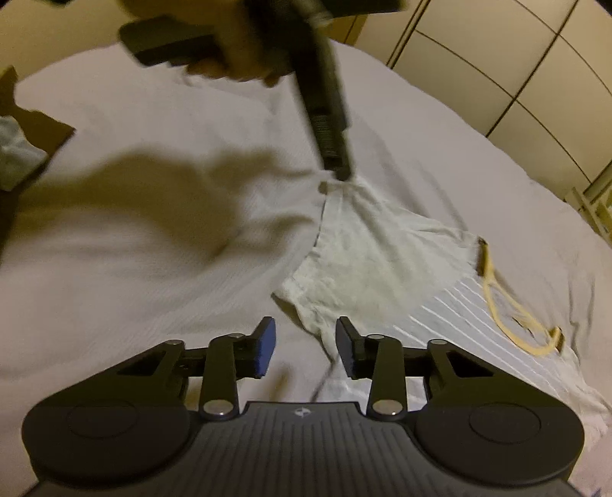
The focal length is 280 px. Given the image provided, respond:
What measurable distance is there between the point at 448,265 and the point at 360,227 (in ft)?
0.401

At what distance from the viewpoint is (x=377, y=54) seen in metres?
1.295

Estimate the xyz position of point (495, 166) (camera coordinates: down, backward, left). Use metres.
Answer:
(-0.240, -0.588, -0.466)

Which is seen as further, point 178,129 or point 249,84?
point 249,84

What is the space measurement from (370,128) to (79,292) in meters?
0.405

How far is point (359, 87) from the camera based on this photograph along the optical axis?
46.6 centimetres

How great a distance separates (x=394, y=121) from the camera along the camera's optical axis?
437 mm

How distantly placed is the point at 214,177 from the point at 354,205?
147mm

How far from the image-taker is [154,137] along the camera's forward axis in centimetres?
24.9

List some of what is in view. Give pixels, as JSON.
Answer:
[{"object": "cardboard box", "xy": [27, 129]}]

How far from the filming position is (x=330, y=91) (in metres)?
0.164

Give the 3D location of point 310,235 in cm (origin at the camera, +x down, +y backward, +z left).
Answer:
(-2.4, -26.3, 0.1)

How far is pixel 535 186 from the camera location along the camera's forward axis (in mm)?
707

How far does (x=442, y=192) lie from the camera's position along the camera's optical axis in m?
0.389

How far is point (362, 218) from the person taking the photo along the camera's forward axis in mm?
298

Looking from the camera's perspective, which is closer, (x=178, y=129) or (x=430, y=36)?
(x=178, y=129)

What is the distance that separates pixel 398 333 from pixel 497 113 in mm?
1682

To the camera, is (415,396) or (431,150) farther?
(431,150)
